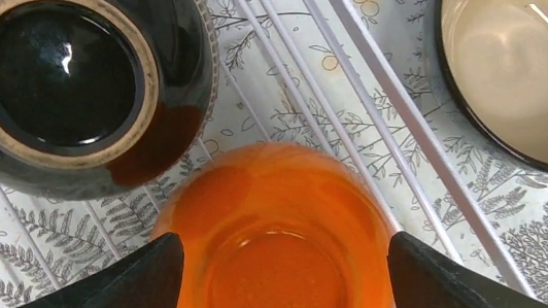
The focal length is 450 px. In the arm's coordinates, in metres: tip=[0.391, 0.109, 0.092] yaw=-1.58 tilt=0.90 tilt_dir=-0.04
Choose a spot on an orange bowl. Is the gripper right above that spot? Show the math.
Orange bowl: at (275, 216)
Spot straight below the gripper: (284, 240)
Error right in the picture ≈ -0.004 m
Error up in the picture ≈ 0.008 m
Picture right, in the arm's axes = (cos(yaw), sin(yaw)) = (cos(-1.58), sin(-1.58)) = (-0.009, -1.000)
Picture up, in the arm's axes = (-sin(yaw), cos(yaw)) = (1.000, -0.009)
Move = error right · picture right + error up · picture up = -0.004 · (-0.009, -1.000) + 0.008 · (1.000, -0.009) = (0.008, 0.004) m
Target = tip + move = (0.391, 0.109) + (0.008, 0.004) = (0.399, 0.113) m
Length of the move = √(0.008² + 0.004²) = 0.009 m
Lined up (within 0.02 m)? 0.009 < 0.02, so yes
